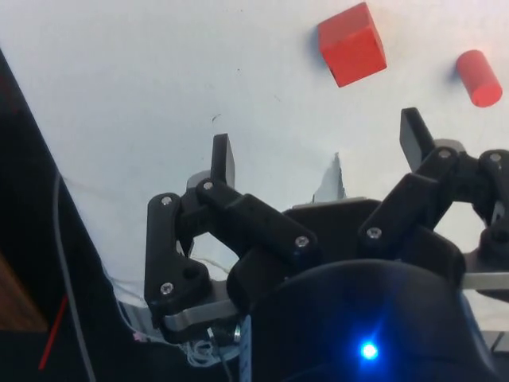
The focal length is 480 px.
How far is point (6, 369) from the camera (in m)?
1.04
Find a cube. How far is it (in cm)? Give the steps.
Pixel: (351, 54)
Edge pixels: (337, 14), (364, 77)
Size in pixels = √((364 − 337)² + (77 − 14)²) = 69 px
Real size ≈ 6.6 cm
Distance from the camera = focal length × real size ÷ size in pixels = 480 × 6.6 ÷ 69 = 45.9 cm
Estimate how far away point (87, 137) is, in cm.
61.2
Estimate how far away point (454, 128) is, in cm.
56.7
